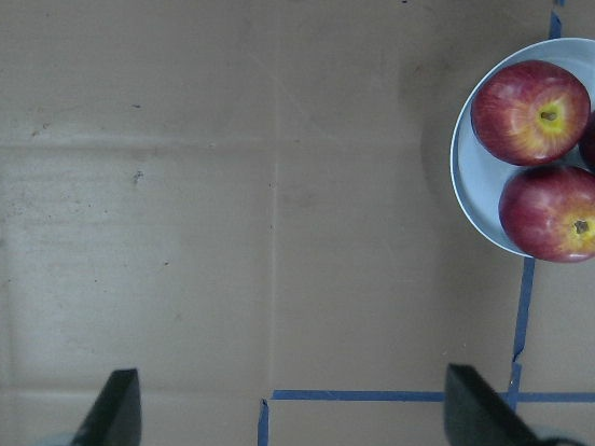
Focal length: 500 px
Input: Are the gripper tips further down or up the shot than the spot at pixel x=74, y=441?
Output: up
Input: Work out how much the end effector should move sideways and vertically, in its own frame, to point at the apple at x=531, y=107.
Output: right: 18.7 cm, then up: 10.5 cm
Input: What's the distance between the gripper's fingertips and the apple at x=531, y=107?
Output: approximately 29.6 cm
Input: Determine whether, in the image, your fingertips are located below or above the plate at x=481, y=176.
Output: below
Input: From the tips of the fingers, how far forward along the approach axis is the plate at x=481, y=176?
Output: approximately 27.3 cm
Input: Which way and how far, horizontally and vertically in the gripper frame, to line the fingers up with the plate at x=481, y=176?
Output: right: 18.3 cm, then up: 5.2 cm
